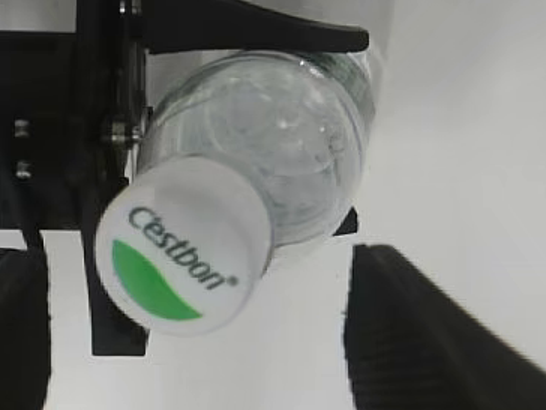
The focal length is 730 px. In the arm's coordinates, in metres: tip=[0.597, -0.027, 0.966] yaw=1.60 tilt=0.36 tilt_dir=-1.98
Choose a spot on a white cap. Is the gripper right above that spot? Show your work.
White cap: at (183, 241)
Going straight down, the gripper lands at: (210, 284)
Gap right in the picture ≈ -0.006 m
Gap up in the picture ≈ 0.007 m
Picture right, in the arm's axes = (cos(yaw), sin(yaw)) = (cos(1.60), sin(1.60)) = (-0.029, 1.000)
Picture up, in the arm's axes = (-sin(yaw), cos(yaw)) = (-1.000, -0.029)
Move = gap right × picture right + gap up × picture up = -0.006 × (-0.029, 1.000) + 0.007 × (-1.000, -0.029) = (-0.007, -0.006) m
New position = tip + move = (0.597, -0.027) + (-0.007, -0.006) = (0.590, -0.033) m
Length of the move = √((-0.007)² + (-0.006)²) = 0.009 m
Lined up (within 0.02 m)? 0.009 < 0.02, so yes
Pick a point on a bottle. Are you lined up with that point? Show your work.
Bottle: at (254, 147)
Going straight down, the gripper lands at: (210, 284)
Gap right in the picture ≈ -0.005 m (measured in the arm's xy plane; from this camera angle, the point appears right of the landing spot)
Gap up in the picture ≈ 0.010 m
Picture right, in the arm's axes = (cos(yaw), sin(yaw)) = (cos(1.60), sin(1.60)) = (-0.029, 1.000)
Picture up, in the arm's axes = (-sin(yaw), cos(yaw)) = (-1.000, -0.029)
Move = gap right × picture right + gap up × picture up = -0.005 × (-0.029, 1.000) + 0.010 × (-1.000, -0.029) = (-0.010, -0.005) m
New position = tip + move = (0.597, -0.027) + (-0.010, -0.005) = (0.587, -0.032) m
Length of the move = √((-0.010)² + (-0.005)²) = 0.011 m
Lined up (within 0.02 m)? 0.011 < 0.02, so yes
